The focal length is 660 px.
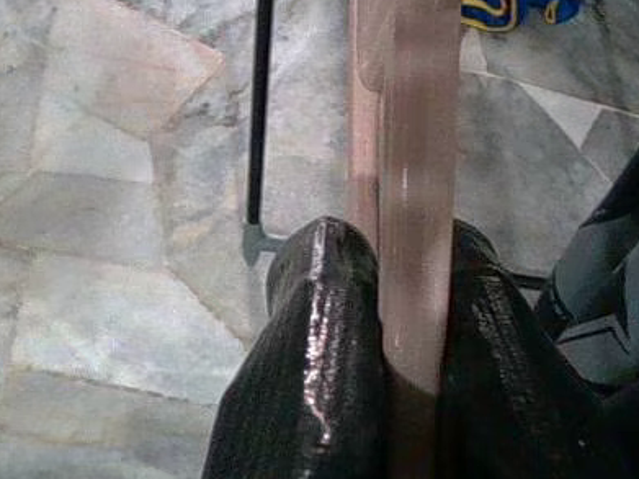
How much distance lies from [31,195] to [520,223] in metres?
0.657

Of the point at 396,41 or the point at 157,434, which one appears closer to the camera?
the point at 396,41

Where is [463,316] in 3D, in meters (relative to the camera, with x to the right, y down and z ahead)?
(0.015, 0.008, 0.068)

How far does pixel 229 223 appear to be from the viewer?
34.75 inches

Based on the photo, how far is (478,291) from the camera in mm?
69

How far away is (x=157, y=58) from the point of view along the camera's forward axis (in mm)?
1007

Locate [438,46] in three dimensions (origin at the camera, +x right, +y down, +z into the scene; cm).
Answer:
(1.1, -1.8, 6.2)

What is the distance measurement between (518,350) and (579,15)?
1177mm

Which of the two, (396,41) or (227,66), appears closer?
(396,41)

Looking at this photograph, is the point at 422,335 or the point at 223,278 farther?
the point at 223,278

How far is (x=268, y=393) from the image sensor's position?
0.063 meters

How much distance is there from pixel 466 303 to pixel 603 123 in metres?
1.025

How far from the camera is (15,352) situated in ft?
2.612

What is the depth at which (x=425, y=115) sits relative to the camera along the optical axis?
63mm

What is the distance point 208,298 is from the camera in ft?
2.735

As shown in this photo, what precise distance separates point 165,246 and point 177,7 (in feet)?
1.416

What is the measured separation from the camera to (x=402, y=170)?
6.4 cm
